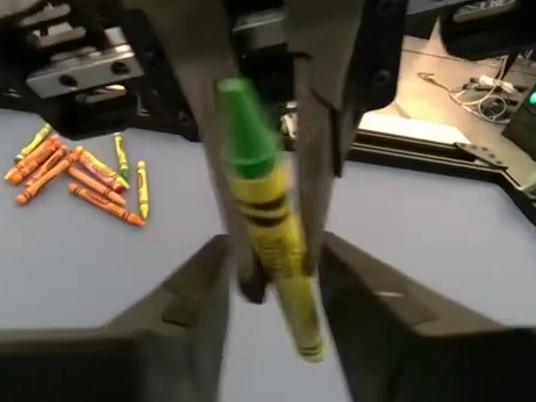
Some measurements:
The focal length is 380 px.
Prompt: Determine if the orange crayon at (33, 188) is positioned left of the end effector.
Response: yes

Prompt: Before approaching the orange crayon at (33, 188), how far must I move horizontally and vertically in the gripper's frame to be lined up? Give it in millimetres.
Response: The gripper should go 204 mm left and 69 mm down.

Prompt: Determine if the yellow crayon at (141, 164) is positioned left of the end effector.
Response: yes

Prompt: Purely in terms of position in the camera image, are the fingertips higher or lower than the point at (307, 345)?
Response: The fingertips are higher in the camera image.

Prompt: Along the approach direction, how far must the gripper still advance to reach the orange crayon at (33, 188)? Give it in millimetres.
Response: I'd say 242 mm.

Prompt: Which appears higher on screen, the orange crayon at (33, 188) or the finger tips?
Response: The orange crayon at (33, 188) is higher in the picture.

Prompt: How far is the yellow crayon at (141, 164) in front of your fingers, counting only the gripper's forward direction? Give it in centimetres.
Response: 32.0 cm forward.

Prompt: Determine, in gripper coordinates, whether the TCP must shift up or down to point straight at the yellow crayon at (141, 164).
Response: Go down.

